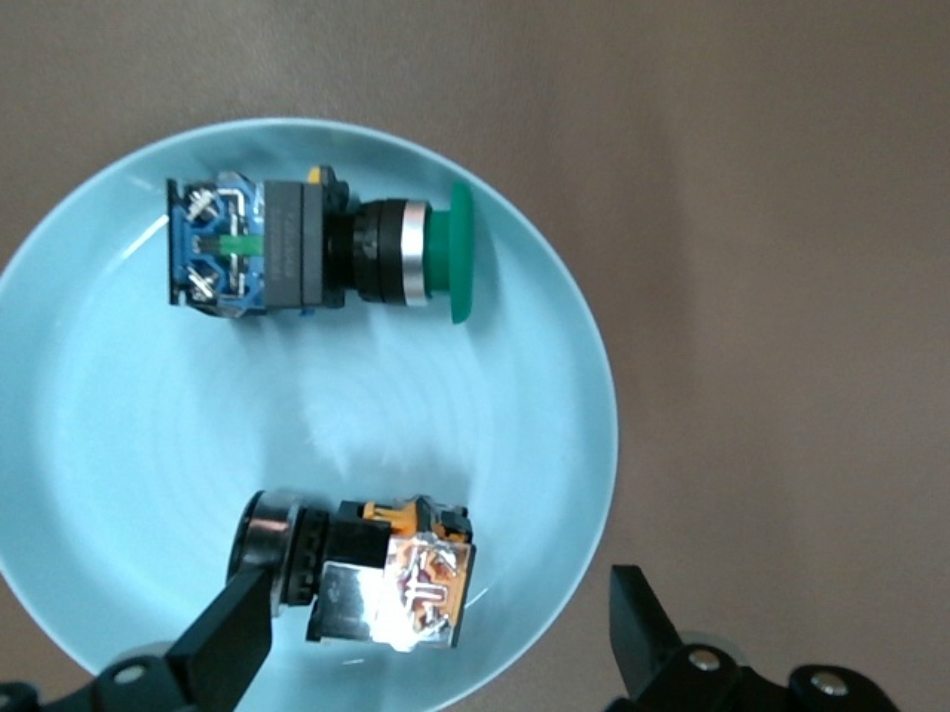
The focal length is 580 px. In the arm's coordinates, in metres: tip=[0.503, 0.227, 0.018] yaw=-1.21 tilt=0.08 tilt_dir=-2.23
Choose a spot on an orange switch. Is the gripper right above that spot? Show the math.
Orange switch: pixel (362, 571)
Spot straight below the gripper: (443, 579)
Error right in the picture: about -0.023 m
Error up in the picture: about 0.004 m
Picture right, in the arm's axes = (cos(yaw), sin(yaw)) = (cos(-1.21), sin(-1.21)) = (0.353, -0.936)
Picture up, in the arm's axes = (-sin(yaw), cos(yaw)) = (0.936, 0.353)
Move = error right * picture right + error up * picture up = -0.023 * (0.353, -0.936) + 0.004 * (0.936, 0.353) = (-0.004, 0.023) m
Goal = tip + move = (0.503, 0.227) + (-0.004, 0.023) = (0.499, 0.250) m
Length of the move = sqrt((-0.004)^2 + 0.023^2) = 0.023 m
Lined up (within 0.02 m)? 0.023 >= 0.02, so no
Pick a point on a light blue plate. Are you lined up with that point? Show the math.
Light blue plate: pixel (134, 445)
Spot straight below the gripper: (443, 579)
Error right in the picture: about -0.097 m
Error up in the picture: about 0.034 m
Picture right, in the arm's axes = (cos(yaw), sin(yaw)) = (cos(-1.21), sin(-1.21)) = (0.353, -0.936)
Picture up, in the arm's axes = (-sin(yaw), cos(yaw)) = (0.936, 0.353)
Move = error right * picture right + error up * picture up = -0.097 * (0.353, -0.936) + 0.034 * (0.936, 0.353) = (-0.002, 0.103) m
Goal = tip + move = (0.503, 0.227) + (-0.002, 0.103) = (0.501, 0.330) m
Length of the move = sqrt((-0.002)^2 + 0.103^2) = 0.103 m
Lined up (within 0.02 m)? 0.103 >= 0.02, so no
